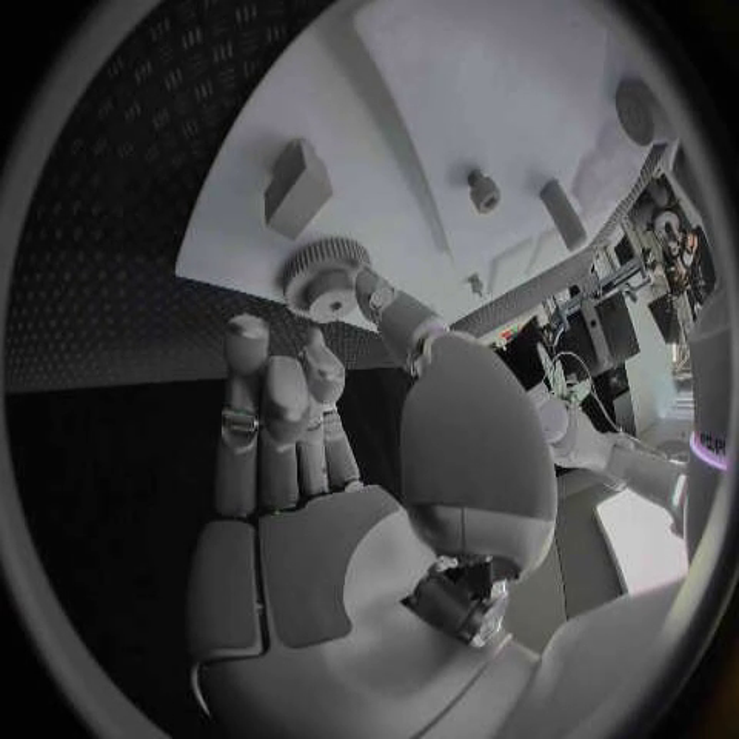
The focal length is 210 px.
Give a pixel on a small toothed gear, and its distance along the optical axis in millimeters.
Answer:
(321, 277), 112 millimeters

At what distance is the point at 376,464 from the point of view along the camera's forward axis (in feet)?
2.620

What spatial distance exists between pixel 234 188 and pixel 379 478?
32.92 inches

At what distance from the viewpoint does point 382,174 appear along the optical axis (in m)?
0.079

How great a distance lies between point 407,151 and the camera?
0.071 meters

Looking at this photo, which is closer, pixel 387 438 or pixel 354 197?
pixel 354 197

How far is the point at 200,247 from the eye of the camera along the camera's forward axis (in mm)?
74

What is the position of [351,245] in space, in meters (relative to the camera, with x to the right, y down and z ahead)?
(-0.007, -0.056, 0.111)

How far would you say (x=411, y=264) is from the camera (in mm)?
154

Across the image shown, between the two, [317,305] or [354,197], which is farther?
[317,305]

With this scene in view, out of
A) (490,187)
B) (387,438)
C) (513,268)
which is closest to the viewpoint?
(490,187)

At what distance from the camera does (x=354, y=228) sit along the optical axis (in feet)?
0.345

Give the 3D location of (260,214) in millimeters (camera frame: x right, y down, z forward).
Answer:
(-46, -55, 77)

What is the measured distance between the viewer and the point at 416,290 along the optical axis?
19.9 centimetres

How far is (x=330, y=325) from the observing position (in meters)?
0.212

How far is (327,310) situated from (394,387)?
995mm

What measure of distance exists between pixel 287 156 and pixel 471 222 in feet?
0.360

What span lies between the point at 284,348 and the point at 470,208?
197 millimetres
